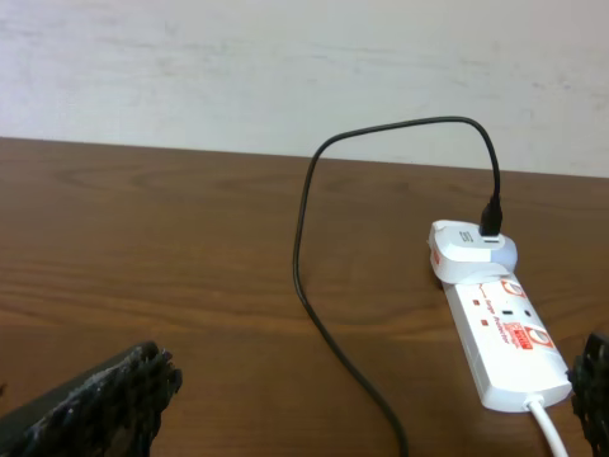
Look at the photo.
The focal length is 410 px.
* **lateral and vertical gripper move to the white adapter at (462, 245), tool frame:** right by 3.2 inches and down by 3.4 inches
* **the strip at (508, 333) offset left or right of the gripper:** right by 4.1 inches
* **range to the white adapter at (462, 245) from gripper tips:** 10.4 inches
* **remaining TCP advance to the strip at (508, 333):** 6.6 inches
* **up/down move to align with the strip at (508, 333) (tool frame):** down by 4.9 inches
